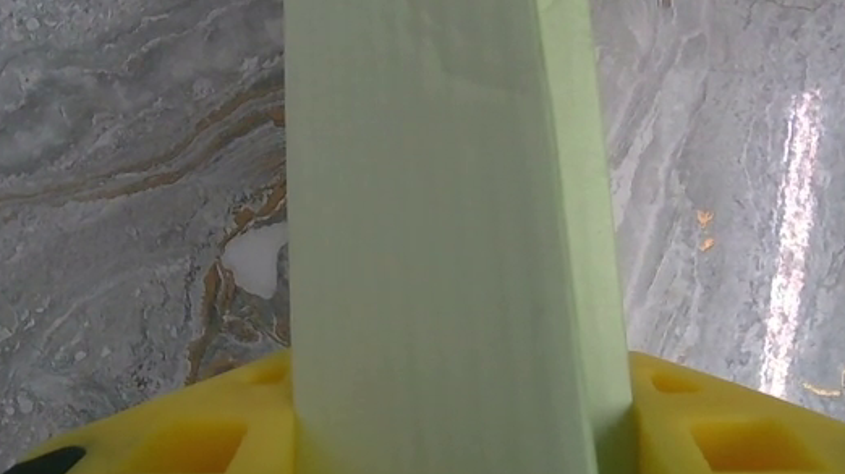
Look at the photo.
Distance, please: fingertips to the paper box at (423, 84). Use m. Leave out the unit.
0.047
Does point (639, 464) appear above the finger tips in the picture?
no
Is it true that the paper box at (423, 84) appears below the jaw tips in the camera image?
no
